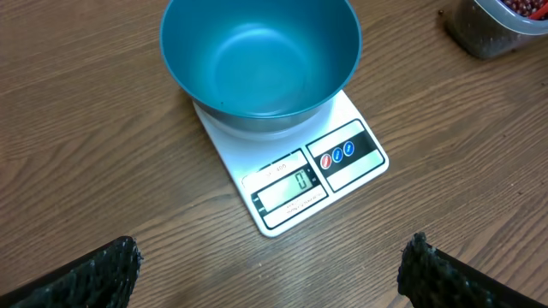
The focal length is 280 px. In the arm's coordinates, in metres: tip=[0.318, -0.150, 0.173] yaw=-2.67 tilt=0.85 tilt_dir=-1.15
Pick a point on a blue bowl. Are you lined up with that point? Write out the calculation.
Blue bowl: at (256, 69)
Spot straight below the gripper: (263, 264)
Offset right in the picture ≈ -0.011 m
Offset up in the picture ≈ 0.187 m
Picture right, in the arm's axes = (cos(yaw), sin(yaw)) = (cos(-2.67), sin(-2.67)) = (-0.891, -0.454)
Picture up, in the arm's axes = (-sin(yaw), cos(yaw)) = (0.454, -0.891)
Move = offset right * picture right + offset up * picture up = -0.011 * (-0.891, -0.454) + 0.187 * (0.454, -0.891) = (0.095, -0.162) m
New position = tip + move = (0.318, -0.150) + (0.095, -0.162) = (0.413, -0.312) m
Length of the move = sqrt(0.095^2 + (-0.162)^2) = 0.188 m
Lined up (within 0.02 m)? 0.188 >= 0.02, so no
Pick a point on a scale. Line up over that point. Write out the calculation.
Scale: at (312, 179)
Spot straight below the gripper: (263, 264)
Offset right in the picture ≈ 0.047 m
Offset up in the picture ≈ 0.077 m
Picture right, in the arm's axes = (cos(yaw), sin(yaw)) = (cos(-2.67), sin(-2.67)) = (-0.891, -0.454)
Picture up, in the arm's axes = (-sin(yaw), cos(yaw)) = (0.454, -0.891)
Move = offset right * picture right + offset up * picture up = 0.047 * (-0.891, -0.454) + 0.077 * (0.454, -0.891) = (-0.007, -0.090) m
New position = tip + move = (0.318, -0.150) + (-0.007, -0.090) = (0.311, -0.240) m
Length of the move = sqrt((-0.007)^2 + (-0.090)^2) = 0.090 m
Lined up before moving (within 0.02 m)? 0.090 >= 0.02, so no
